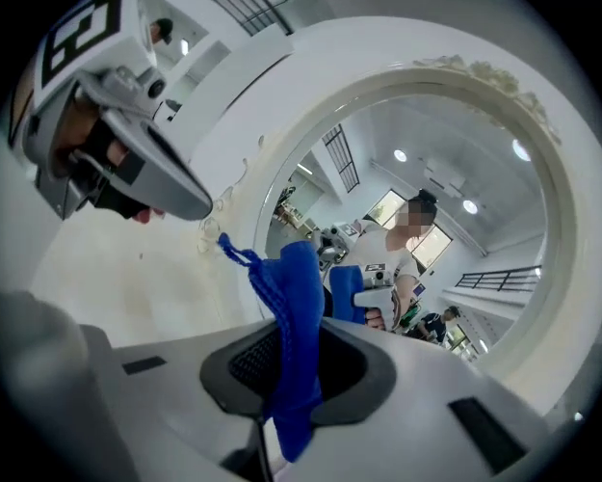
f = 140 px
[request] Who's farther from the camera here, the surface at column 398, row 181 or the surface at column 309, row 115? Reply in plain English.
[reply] Comparing the surface at column 398, row 181 with the surface at column 309, row 115, the object at greater depth is the surface at column 398, row 181.
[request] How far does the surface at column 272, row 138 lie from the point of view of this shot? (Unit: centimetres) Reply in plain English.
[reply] The depth of the surface at column 272, row 138 is 25.1 cm.
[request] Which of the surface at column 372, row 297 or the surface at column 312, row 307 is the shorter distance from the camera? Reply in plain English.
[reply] Depth-wise, of the surface at column 372, row 297 and the surface at column 312, row 307, the nearer is the surface at column 312, row 307.
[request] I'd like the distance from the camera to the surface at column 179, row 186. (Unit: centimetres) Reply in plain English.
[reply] The surface at column 179, row 186 is at a depth of 8.0 cm.
